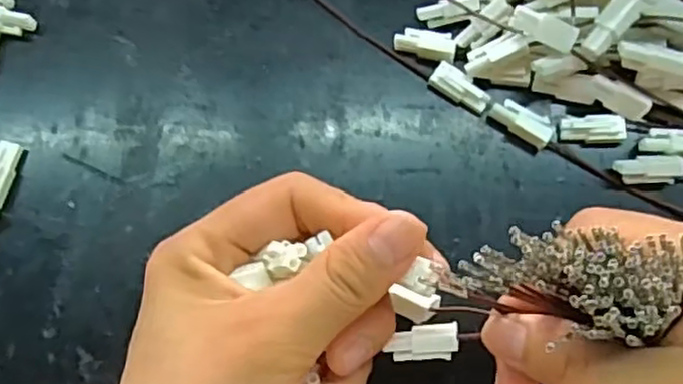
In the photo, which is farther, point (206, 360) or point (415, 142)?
point (415, 142)

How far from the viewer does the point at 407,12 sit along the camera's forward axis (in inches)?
11.09

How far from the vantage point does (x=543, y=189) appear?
0.876 feet

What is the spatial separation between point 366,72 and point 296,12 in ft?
0.13

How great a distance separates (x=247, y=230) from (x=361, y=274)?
0.127ft

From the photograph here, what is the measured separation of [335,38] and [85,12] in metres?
0.10

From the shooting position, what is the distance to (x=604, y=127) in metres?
0.26

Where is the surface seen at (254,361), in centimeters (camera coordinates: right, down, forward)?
(-2.2, 4.4, 18.5)

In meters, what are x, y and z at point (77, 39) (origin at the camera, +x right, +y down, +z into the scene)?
(-0.108, -0.064, 0.288)

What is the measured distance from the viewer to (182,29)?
0.934 ft

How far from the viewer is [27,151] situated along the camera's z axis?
0.912 feet

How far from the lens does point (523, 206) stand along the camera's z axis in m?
0.27

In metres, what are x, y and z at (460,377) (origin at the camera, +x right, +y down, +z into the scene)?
(0.044, 0.067, 0.252)

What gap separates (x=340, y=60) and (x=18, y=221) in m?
0.14

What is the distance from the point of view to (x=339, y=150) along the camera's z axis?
0.27 m

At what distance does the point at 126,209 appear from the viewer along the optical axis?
0.27 meters

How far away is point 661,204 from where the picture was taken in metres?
0.26

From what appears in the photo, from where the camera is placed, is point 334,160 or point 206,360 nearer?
point 206,360

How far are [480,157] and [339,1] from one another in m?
0.09

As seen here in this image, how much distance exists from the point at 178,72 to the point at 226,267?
105 millimetres
